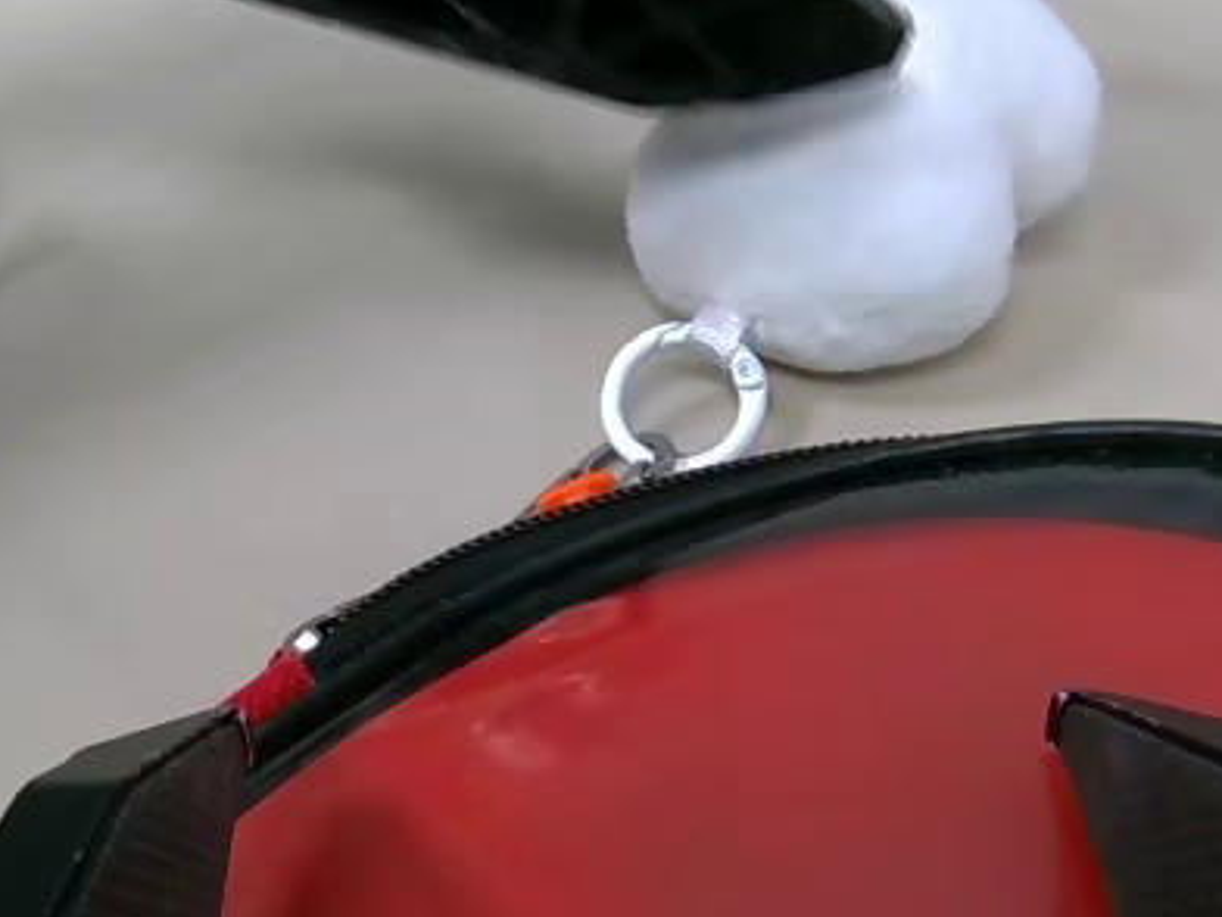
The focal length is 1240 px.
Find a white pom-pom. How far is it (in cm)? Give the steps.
Position in the image: (855, 213)
Edge pixels: (731, 307), (1050, 14)
Apparent size = sqrt((1050 - 731)**2 + (307 - 14)**2) = 433 px
Real size ~ 5.9 cm
Depth = focal length * real size / apparent size = 1240 * 5.9 / 433 = 16.9 cm
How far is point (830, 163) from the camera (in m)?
0.16
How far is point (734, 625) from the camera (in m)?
0.12
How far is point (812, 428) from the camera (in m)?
0.17
